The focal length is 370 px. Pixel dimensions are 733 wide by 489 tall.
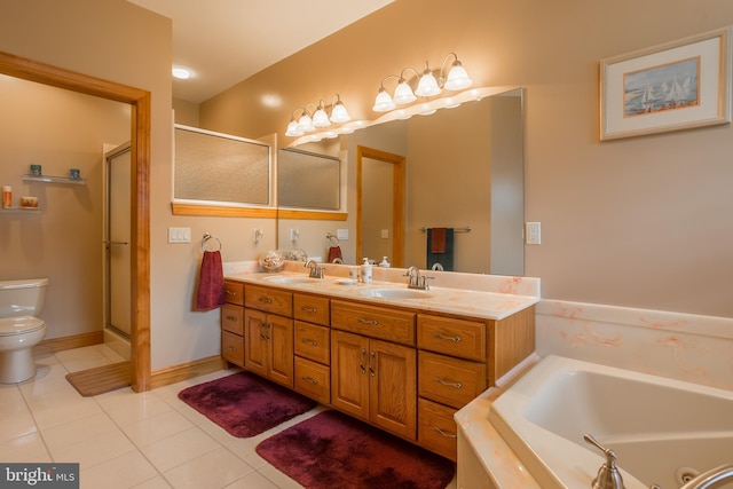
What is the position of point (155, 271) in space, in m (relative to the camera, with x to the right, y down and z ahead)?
(-1.47, 0.19, 2.60)

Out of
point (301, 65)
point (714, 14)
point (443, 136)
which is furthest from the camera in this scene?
point (301, 65)

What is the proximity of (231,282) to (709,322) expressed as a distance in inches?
108

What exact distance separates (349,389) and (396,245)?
96cm

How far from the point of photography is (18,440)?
1.90 meters

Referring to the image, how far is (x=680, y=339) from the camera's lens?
1509 mm

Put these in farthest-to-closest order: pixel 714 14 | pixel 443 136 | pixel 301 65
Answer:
pixel 301 65, pixel 443 136, pixel 714 14

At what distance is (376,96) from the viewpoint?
8.50 ft

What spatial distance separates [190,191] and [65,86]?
94cm

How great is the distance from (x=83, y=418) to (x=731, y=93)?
3488mm

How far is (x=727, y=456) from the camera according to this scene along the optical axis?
1.22 metres

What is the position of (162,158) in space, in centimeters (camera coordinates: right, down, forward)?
(-143, -60, 261)

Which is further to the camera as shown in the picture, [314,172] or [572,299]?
[314,172]

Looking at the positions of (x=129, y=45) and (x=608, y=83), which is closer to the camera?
(x=608, y=83)

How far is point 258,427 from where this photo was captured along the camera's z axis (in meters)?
2.06

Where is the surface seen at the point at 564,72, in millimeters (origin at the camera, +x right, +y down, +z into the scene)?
(943, -820, 1777)

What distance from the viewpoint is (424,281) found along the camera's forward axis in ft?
7.27

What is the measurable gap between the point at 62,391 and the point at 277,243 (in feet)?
5.90

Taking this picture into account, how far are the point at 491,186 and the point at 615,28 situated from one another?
0.85 meters

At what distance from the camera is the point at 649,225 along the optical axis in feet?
5.15

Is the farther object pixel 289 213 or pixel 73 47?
pixel 289 213

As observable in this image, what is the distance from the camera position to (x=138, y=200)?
2506 millimetres

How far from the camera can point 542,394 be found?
1.39m
